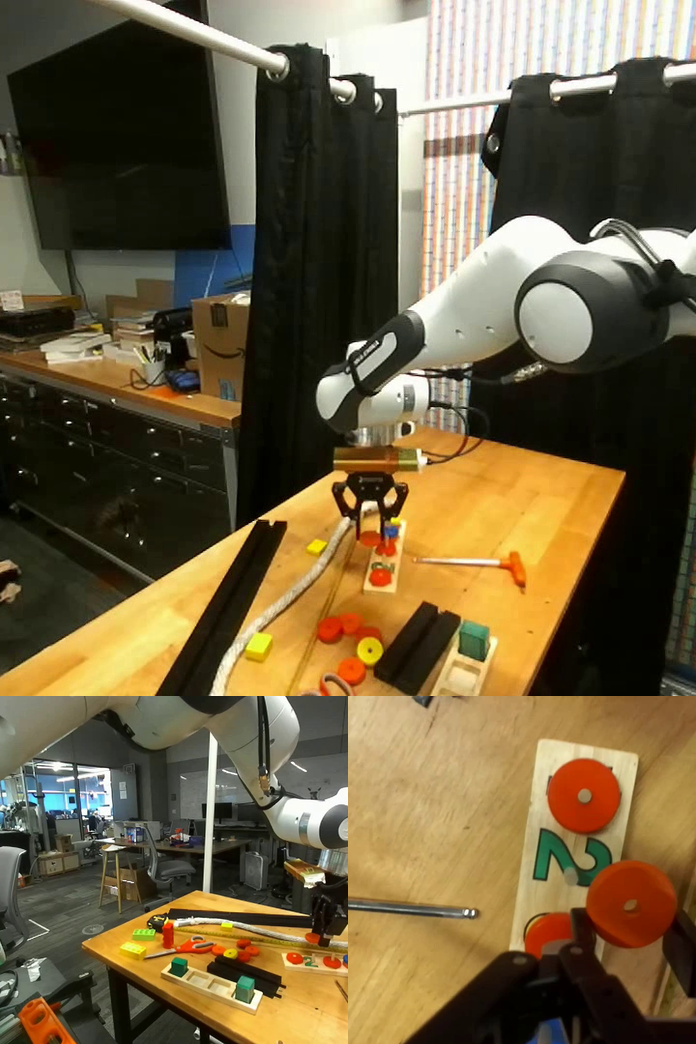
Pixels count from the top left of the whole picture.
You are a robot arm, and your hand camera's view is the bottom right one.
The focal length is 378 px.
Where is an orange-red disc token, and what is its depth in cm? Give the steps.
Position in the image: (631, 931)
Opposite edges: (612, 864), (652, 942)
Size in pixels = sqrt((652 - 612)^2 + (942 - 864)^2) = 88 px
True size ≈ 3.7 cm
Distance = focal length * true size / size in pixels = 378 * 3.7 / 88 = 15.9 cm
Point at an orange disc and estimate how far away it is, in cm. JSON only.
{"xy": [584, 812], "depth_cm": 19.0}
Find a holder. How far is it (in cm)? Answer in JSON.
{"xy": [538, 894], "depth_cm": 21.0}
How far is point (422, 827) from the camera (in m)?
0.211
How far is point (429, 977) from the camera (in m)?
0.229
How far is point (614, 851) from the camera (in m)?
0.206
